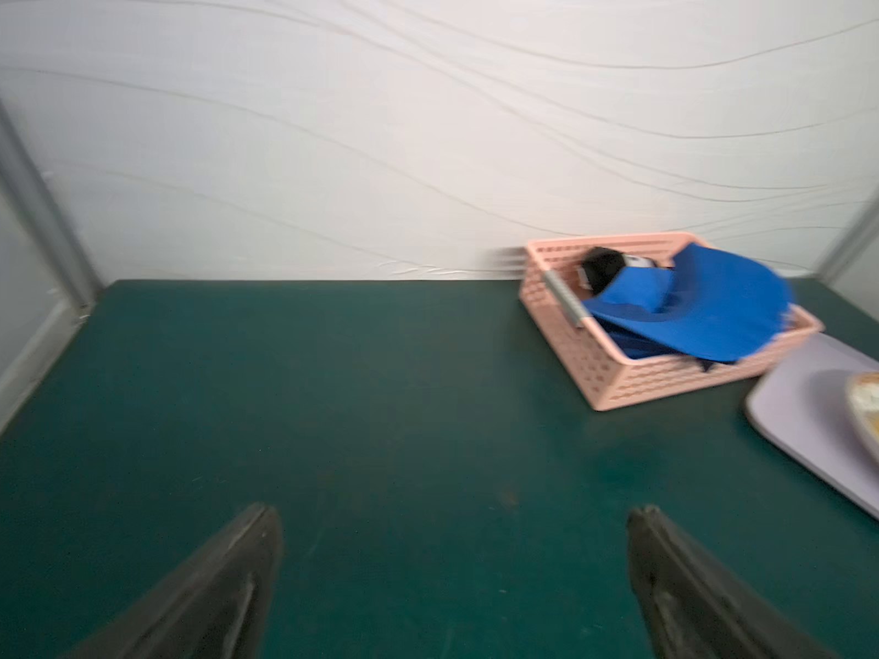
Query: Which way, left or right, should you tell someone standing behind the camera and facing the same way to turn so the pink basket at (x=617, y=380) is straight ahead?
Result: Right.
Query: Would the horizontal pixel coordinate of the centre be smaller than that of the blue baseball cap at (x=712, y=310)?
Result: Yes.
